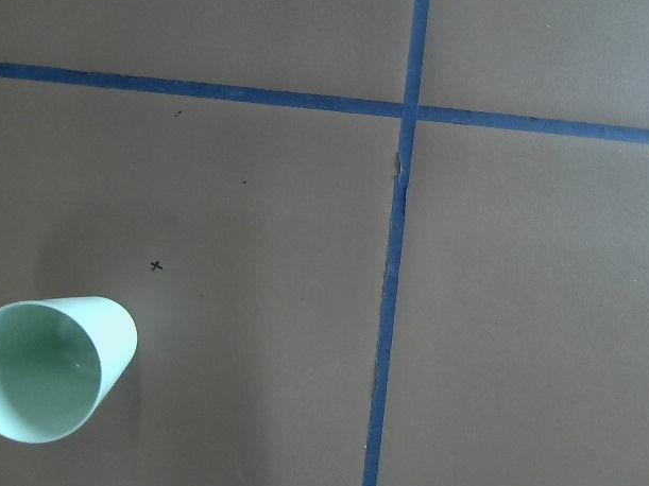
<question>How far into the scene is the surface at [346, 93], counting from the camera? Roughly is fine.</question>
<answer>13 in, roughly.</answer>
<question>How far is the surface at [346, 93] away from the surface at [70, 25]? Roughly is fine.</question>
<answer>Best guess: 8 in.</answer>
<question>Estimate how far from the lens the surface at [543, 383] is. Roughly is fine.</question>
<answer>Depth: 14 in.</answer>
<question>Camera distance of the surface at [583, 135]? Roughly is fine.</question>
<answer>That's 14 in.</answer>
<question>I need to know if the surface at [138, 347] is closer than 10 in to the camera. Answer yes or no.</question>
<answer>no</answer>
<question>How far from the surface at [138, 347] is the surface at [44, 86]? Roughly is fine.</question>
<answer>approx 7 in</answer>
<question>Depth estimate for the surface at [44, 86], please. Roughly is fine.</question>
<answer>13 in, roughly.</answer>
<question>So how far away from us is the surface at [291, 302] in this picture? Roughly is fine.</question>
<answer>Roughly 14 in.</answer>
